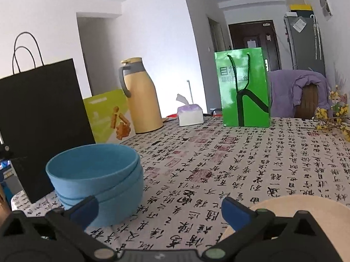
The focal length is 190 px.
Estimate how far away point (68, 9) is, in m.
2.15
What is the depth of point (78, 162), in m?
0.34
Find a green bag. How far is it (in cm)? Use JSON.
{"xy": [244, 89], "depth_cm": 58.3}
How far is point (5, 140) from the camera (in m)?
0.34
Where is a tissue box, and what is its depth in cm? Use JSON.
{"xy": [189, 114], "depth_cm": 75.5}
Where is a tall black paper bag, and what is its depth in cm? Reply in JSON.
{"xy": [37, 122], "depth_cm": 41.1}
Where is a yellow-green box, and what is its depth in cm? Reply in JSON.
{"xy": [108, 117], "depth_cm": 67.3}
